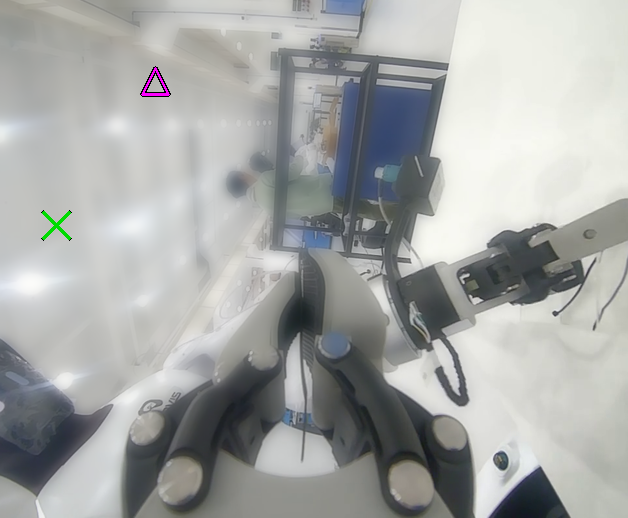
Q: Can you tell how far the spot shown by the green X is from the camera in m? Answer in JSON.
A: {"result_m": 3.29}
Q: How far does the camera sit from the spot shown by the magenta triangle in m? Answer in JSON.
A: {"result_m": 4.83}
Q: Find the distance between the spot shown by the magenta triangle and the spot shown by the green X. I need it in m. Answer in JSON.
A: {"result_m": 2.96}
